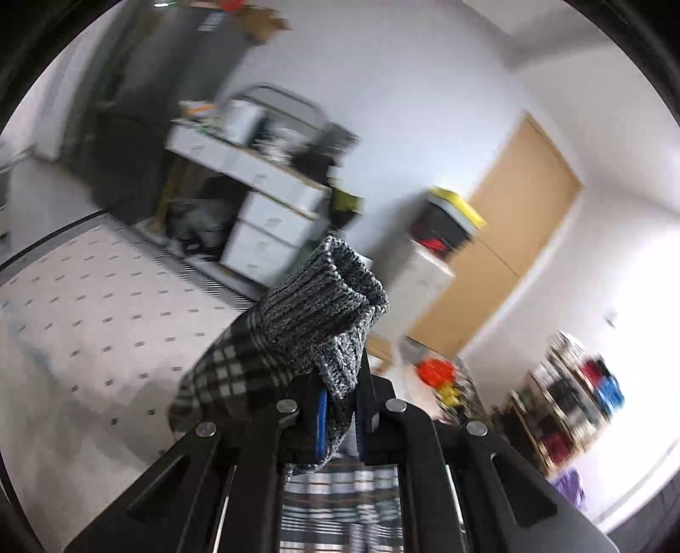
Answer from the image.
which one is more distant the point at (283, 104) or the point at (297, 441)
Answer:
the point at (283, 104)
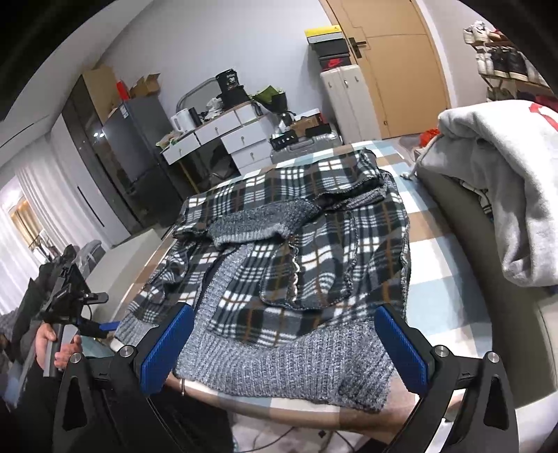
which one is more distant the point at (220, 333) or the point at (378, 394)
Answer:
the point at (220, 333)
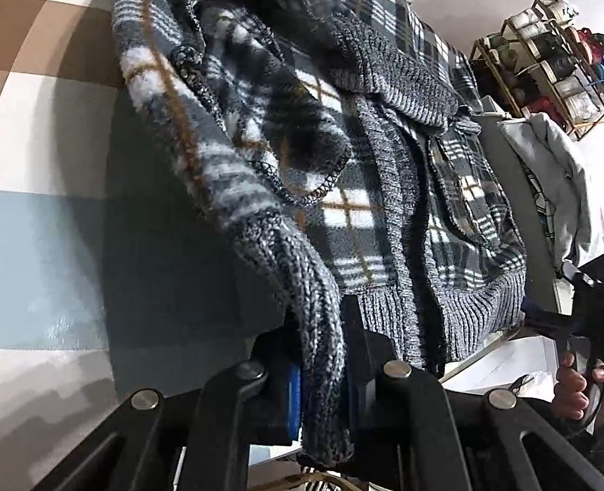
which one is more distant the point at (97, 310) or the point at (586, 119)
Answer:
the point at (586, 119)
